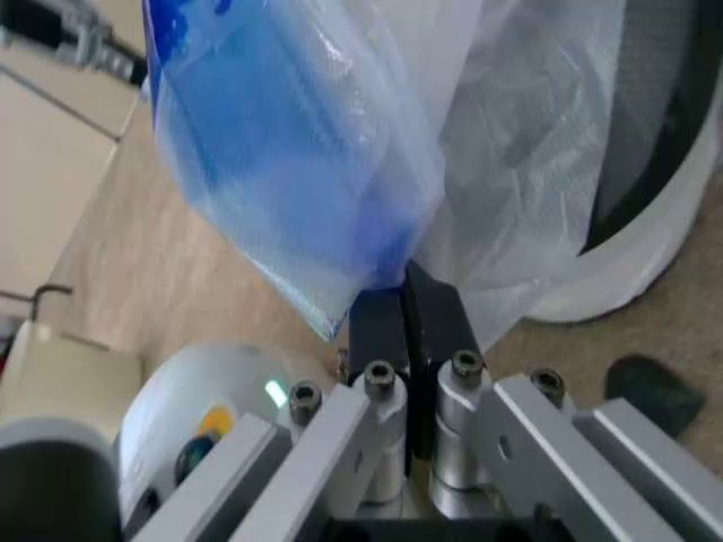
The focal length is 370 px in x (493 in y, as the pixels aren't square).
| distance camera to the surface at x=713, y=413 | 11.6 in |
| sensor-to-surface at x=710, y=435 distance | 11.6 in |
| Euclidean the surface at x=176, y=288–the surface at x=713, y=413 | 44.4 in |
| closer: the surface at x=211, y=311 or the surface at x=717, y=262 | The surface at x=717, y=262 |
| nearer item, the surface at x=176, y=288 vs the surface at x=203, y=405 | The surface at x=203, y=405 |
| range the surface at x=710, y=435 to the surface at x=279, y=323 | 23.0 in |
